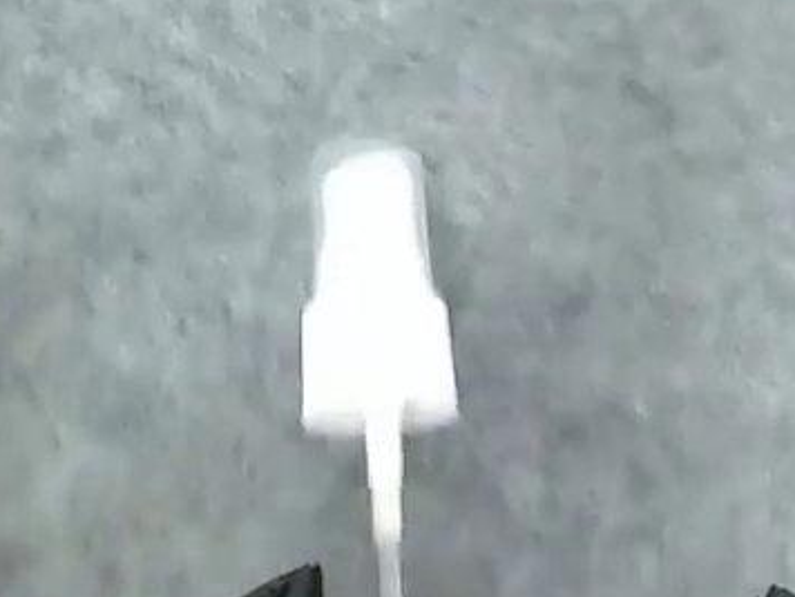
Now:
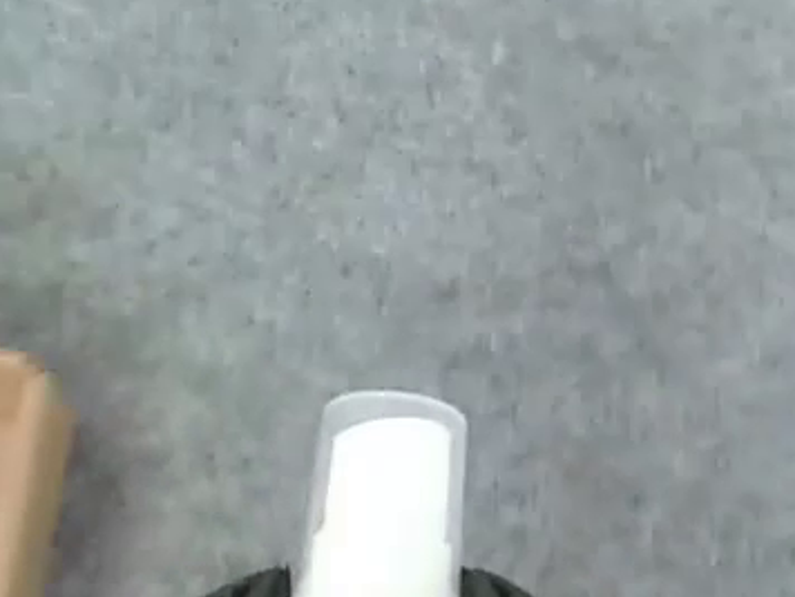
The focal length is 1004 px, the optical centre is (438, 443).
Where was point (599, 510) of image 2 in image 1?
out of view
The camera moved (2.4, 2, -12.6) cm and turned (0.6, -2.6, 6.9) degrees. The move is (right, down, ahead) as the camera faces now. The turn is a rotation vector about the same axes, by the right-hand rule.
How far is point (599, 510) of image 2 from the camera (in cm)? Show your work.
In image 1: out of view, so can't triangulate
Estimated depth ≈ 28.7 cm
